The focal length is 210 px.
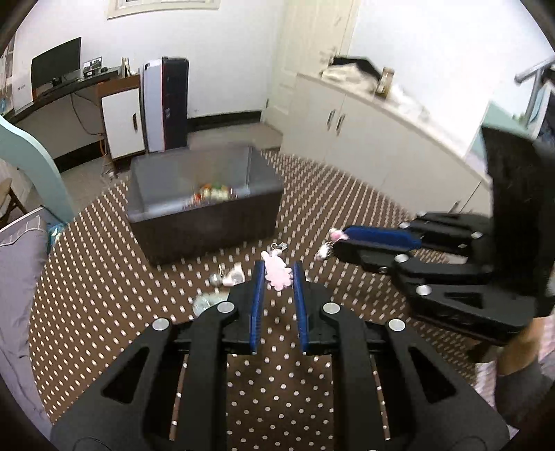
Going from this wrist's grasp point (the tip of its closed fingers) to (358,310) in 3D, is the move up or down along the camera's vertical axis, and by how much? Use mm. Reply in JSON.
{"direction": "down", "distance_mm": 59}

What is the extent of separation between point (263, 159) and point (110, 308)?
0.710ft

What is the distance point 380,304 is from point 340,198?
6.50 inches

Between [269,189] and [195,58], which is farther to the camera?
[195,58]

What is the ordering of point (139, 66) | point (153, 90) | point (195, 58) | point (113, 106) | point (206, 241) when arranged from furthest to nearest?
point (195, 58), point (139, 66), point (153, 90), point (113, 106), point (206, 241)

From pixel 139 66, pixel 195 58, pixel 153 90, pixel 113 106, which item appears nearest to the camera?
pixel 113 106

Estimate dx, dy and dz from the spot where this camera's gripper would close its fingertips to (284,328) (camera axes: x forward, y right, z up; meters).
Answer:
(0.034, 0.005, -0.062)

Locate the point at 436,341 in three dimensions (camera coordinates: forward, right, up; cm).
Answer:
(15.8, 17.6, -14.1)

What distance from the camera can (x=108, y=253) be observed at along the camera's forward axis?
0.174 meters

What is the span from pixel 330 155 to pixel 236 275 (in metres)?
1.065

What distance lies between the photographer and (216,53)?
1.536 meters

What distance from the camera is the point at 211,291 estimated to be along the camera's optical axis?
0.177 meters

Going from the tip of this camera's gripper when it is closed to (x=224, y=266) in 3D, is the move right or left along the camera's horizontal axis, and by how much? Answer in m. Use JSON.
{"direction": "left", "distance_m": 0.052}

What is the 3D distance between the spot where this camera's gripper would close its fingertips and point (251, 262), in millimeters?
83

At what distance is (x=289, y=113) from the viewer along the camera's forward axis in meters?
1.280

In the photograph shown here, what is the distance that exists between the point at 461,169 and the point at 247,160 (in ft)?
2.615

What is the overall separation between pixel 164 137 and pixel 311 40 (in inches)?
57.75

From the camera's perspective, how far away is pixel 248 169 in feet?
0.862

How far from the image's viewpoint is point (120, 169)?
1.288 metres

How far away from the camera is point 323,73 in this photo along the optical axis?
1.131 meters

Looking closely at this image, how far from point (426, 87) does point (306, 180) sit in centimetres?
121.5

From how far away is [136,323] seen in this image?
0.136 m

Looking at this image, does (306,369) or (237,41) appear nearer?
(306,369)

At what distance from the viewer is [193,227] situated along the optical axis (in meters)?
0.171

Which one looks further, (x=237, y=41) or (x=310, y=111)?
(x=237, y=41)

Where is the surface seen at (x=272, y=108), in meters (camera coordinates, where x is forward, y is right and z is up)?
(2.136, -0.071, 1.162)

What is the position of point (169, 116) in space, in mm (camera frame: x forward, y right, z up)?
(1283, -787, 708)
